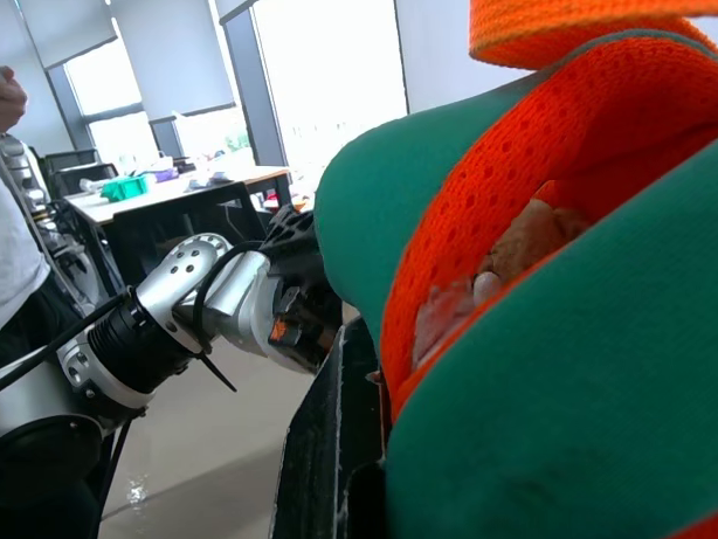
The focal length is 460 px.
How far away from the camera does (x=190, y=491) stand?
1.204 ft

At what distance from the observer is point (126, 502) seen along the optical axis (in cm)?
36.9

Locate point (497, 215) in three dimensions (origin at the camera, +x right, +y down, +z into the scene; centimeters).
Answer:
(1.9, -0.7, 6.3)

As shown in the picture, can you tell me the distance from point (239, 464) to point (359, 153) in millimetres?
373

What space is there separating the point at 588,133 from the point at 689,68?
15 millimetres

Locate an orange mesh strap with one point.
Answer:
(502, 216)

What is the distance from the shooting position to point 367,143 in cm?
7.7

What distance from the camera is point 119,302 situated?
0.960 feet

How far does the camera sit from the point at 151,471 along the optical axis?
394 mm

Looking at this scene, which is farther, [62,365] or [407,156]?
[62,365]

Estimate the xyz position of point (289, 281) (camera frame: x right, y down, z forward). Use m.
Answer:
(-0.031, 0.005, 0.207)

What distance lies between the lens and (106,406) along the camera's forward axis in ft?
0.92

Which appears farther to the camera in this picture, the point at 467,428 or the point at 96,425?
the point at 96,425

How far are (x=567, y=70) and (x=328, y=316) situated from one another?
15.7 cm

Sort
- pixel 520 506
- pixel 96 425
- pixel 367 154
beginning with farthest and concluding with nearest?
pixel 96 425, pixel 367 154, pixel 520 506

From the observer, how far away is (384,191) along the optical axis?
0.07 metres

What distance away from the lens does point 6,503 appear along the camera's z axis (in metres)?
0.26

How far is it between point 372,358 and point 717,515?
43mm

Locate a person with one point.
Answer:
(11,227)
